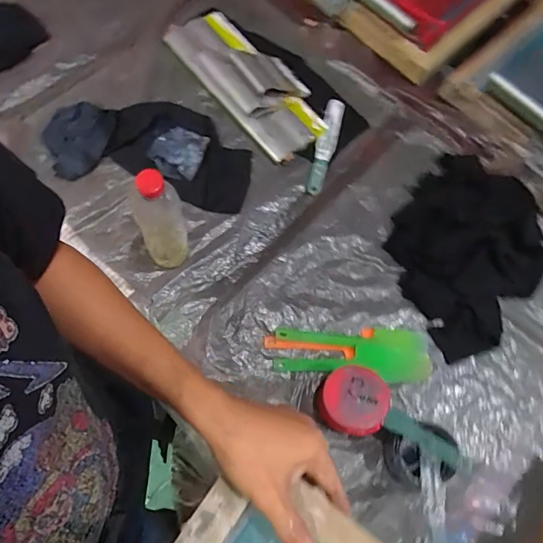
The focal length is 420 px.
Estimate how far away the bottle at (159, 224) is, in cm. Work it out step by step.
Endpoints: (142, 170), (179, 265)
True span ≈ 14.6 cm
Apparent span = sqrt((179 - 142)^2 + (265 - 170)^2) = 102 px
Depth = focal length * true span / apparent span = 420 * 14.6 / 102 = 60.1 cm
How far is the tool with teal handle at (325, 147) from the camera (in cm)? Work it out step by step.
Endpoints: (339, 100), (310, 195)
True span ≈ 18.6 cm
Apparent span = sqrt((339 - 310)^2 + (195 - 100)^2) = 99 px
Depth = focal length * true span / apparent span = 420 * 18.6 / 99 = 78.9 cm
